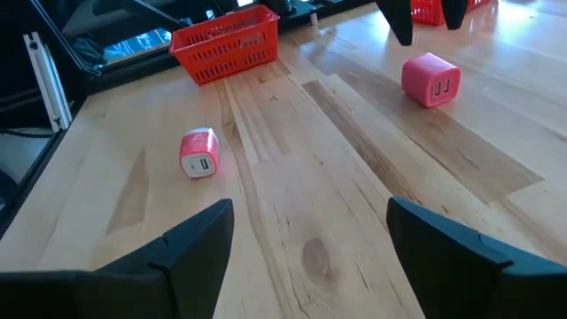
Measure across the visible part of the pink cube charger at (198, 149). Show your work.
True span: about 4.4 cm
Opposite edges: (198, 128), (198, 177)
Span in the image = 177 - 128 = 49 px
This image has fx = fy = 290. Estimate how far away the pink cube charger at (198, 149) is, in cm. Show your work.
Distance from the camera = focal length * true span / span in the image = 290 * 4.4 / 49 = 26.0 cm
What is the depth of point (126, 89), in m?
0.469
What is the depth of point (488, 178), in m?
0.190
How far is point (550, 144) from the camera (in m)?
0.200
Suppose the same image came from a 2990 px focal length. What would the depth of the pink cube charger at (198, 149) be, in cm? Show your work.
Distance from the camera = focal length * true span / span in the image = 2990 * 4.4 / 49 = 268.5 cm
